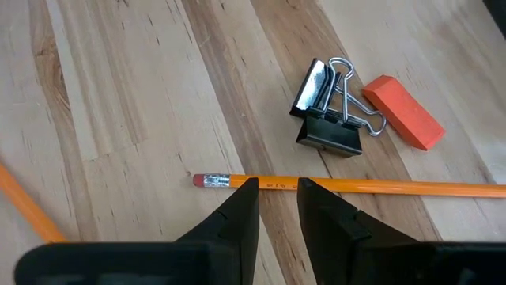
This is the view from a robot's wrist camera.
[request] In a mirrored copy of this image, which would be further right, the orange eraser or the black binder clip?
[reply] the black binder clip
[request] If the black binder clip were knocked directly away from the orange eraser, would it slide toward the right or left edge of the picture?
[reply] left
